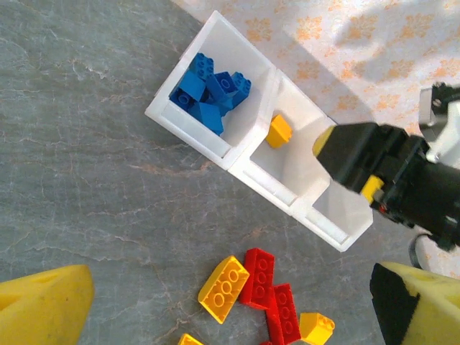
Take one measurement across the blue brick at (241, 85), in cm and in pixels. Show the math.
Physical span: about 4.3 cm
Edges: (241, 73), (242, 101)
Span in pixels = sqrt((242 - 241)^2 + (101 - 73)^2) = 28 px
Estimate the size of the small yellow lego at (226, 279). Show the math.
Physical span: about 6.4 cm
Edges: (209, 311), (237, 261)
Span in pixels = sqrt((237 - 209)^2 + (311 - 261)^2) = 57 px
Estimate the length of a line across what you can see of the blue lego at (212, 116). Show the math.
Physical span: about 4.4 cm
Edges: (195, 103), (222, 124)
Span in pixels = sqrt((222 - 195)^2 + (124 - 103)^2) = 34 px
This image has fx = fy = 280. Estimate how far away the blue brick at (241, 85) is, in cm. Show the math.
Depth = focal length * physical span / span in pixels = 280 * 4.3 / 28 = 43.0 cm
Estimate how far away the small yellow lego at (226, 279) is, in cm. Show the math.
Depth = focal length * physical span / span in pixels = 280 * 6.4 / 57 = 31.4 cm
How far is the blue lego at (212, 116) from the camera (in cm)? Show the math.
Depth = focal length * physical span / span in pixels = 280 * 4.4 / 34 = 36.2 cm
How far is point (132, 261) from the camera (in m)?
0.272
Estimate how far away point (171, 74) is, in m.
0.305
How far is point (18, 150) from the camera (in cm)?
24.7
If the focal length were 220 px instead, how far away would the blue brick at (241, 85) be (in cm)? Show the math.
Depth = focal length * physical span / span in pixels = 220 * 4.3 / 28 = 33.8 cm
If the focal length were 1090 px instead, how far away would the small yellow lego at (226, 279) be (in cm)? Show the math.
Depth = focal length * physical span / span in pixels = 1090 * 6.4 / 57 = 122.4 cm
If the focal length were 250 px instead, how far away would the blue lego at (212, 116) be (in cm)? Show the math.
Depth = focal length * physical span / span in pixels = 250 * 4.4 / 34 = 32.4 cm
